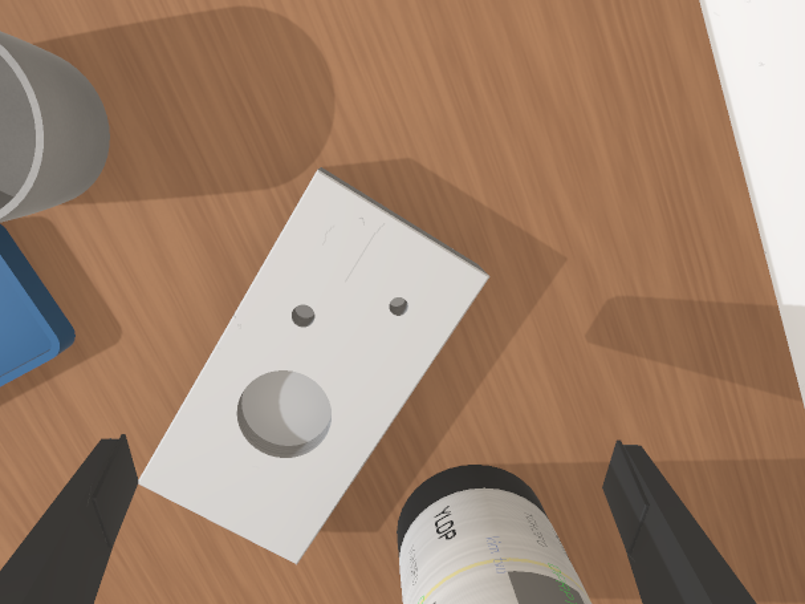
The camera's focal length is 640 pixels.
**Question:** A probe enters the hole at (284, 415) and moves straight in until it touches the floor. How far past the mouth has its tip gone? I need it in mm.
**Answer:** 8

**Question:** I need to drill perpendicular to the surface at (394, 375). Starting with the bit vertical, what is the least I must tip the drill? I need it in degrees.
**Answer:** 0

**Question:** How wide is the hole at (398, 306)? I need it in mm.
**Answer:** 5

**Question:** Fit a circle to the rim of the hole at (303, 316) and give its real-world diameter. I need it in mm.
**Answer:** 6

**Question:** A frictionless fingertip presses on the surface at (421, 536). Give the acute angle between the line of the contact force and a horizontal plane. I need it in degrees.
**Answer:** 0

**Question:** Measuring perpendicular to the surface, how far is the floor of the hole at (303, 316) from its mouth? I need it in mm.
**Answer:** 10

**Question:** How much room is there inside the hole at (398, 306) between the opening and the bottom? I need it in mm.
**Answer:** 10

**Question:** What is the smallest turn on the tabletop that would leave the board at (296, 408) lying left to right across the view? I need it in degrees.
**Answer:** 58

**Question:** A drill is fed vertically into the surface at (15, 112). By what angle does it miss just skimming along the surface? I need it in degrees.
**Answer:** 90

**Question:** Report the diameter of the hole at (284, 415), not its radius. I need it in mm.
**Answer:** 27

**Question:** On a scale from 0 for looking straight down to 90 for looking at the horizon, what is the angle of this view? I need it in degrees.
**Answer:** 14

